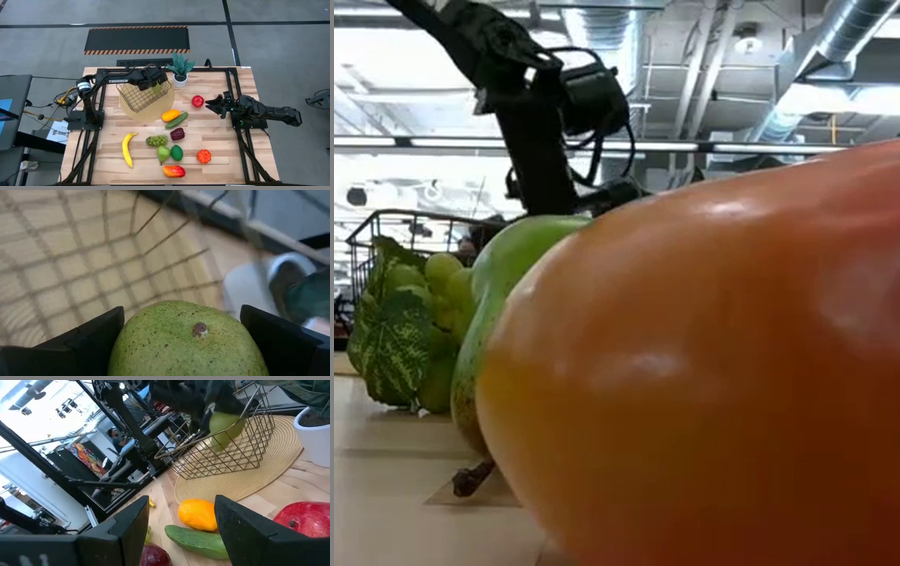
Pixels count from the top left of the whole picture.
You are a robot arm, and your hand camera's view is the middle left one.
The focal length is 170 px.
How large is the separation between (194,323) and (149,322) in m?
0.020

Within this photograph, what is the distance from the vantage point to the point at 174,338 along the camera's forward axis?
6.8 cm

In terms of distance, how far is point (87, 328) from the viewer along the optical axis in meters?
0.073

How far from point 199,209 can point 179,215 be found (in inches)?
1.26

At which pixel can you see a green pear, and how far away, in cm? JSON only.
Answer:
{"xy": [188, 340], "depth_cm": 6.7}

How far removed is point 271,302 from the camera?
0.603 ft

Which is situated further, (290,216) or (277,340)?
(290,216)

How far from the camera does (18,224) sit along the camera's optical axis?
15.8 centimetres

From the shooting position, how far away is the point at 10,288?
0.501 feet

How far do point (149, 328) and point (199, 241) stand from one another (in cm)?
18.5

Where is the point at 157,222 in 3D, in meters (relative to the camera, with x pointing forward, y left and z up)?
(0.212, 0.011, 0.079)

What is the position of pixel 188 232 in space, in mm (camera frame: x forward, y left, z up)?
(227, -30, 71)

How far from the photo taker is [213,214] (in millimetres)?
239

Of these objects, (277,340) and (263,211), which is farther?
(263,211)

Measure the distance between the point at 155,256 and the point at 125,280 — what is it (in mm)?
47

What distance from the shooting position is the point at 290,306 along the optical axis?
18.1 cm

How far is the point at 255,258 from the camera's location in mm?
271
